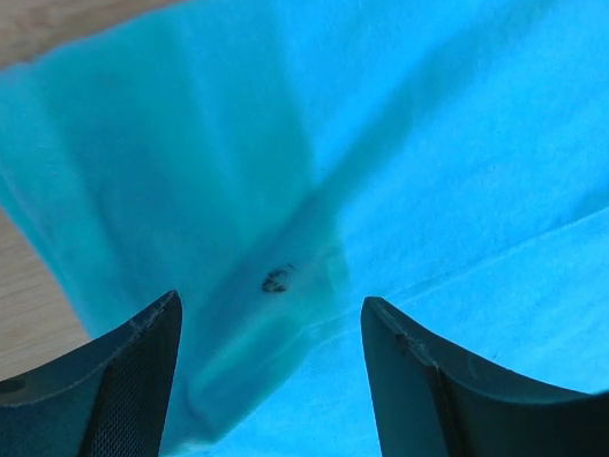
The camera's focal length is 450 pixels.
- Pixel (163,157) and pixel (224,368): distance?
a: 8.2 centimeters b: 5.2 centimeters
- a
- Distance of pixel (172,49) from the lens?
a: 9.2 centimeters b: 19.5 centimeters c: 6.3 centimeters d: 13.4 centimeters
- d
- Is distance camera to pixel (321,375) smaller than 39 centimeters?
a: Yes b: No
- a
